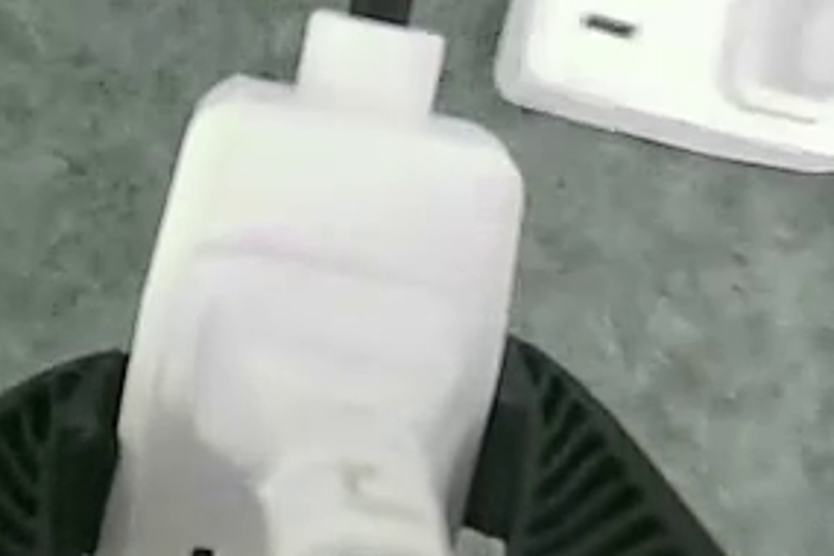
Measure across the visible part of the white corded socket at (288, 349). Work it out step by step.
Real size ~ 3.2 cm
Edges: (139, 319), (491, 392)
Apparent size = sqrt((491 - 139)**2 + (392 - 319)**2) = 359 px
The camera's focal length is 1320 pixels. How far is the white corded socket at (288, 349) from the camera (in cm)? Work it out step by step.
Depth = focal length * real size / apparent size = 1320 * 3.2 / 359 = 11.8 cm
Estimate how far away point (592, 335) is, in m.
0.18
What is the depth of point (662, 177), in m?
0.18
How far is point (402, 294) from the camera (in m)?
0.12
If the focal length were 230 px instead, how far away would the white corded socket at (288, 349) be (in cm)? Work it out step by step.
Depth = focal length * real size / apparent size = 230 * 3.2 / 359 = 2.1 cm
